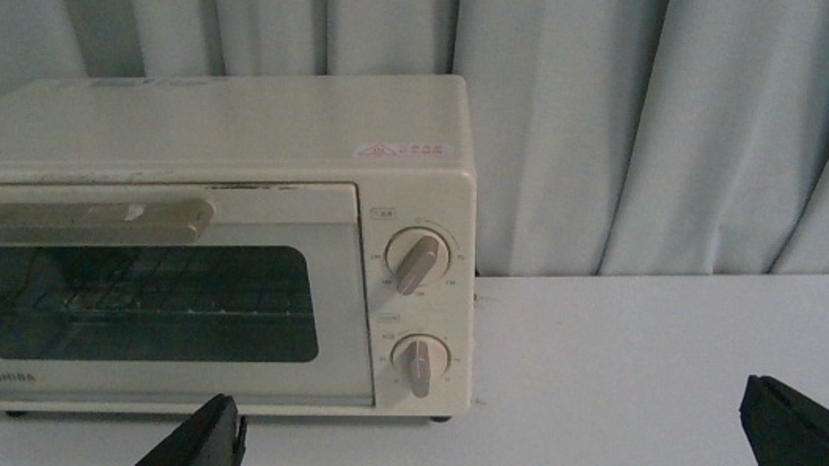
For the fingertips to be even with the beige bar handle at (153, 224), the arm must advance 20.9 cm.
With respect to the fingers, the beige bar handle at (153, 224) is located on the left.
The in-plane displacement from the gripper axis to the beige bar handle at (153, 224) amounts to 14.2 cm left and 7.5 cm down.
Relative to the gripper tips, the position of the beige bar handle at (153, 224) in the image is higher.
